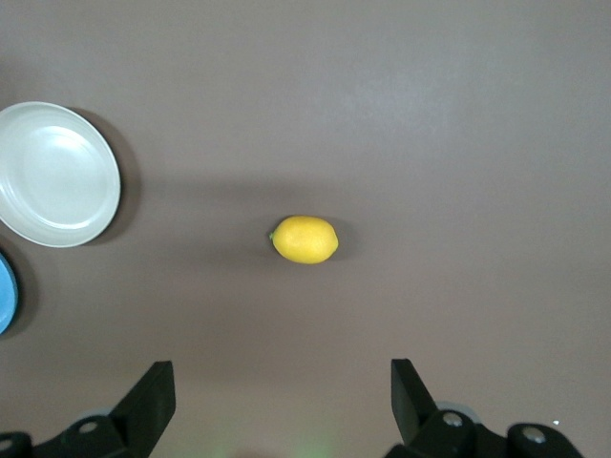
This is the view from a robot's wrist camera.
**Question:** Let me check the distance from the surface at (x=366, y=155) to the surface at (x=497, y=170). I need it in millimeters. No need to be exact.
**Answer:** 178

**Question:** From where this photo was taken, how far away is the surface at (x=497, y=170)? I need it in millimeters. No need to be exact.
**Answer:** 494

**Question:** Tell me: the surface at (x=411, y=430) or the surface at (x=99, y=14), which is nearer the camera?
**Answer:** surface at (x=411, y=430)

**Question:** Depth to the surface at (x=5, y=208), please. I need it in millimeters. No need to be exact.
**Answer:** 522

